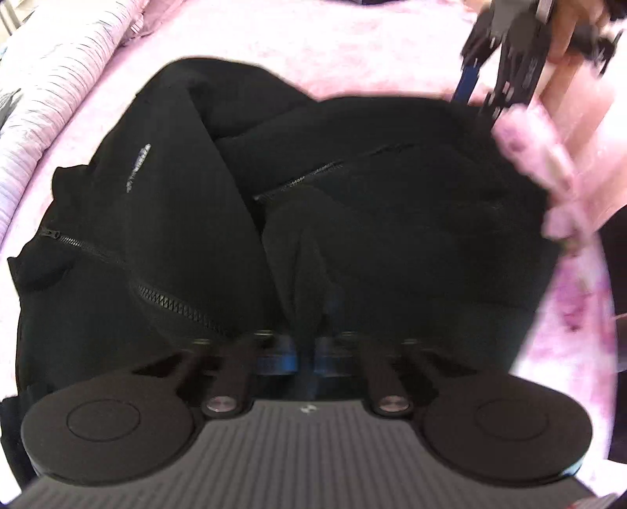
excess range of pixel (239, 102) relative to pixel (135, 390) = 17.5 cm
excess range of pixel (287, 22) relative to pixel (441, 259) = 17.5 cm
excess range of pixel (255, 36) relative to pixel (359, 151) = 14.5 cm
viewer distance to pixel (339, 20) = 34.7 cm
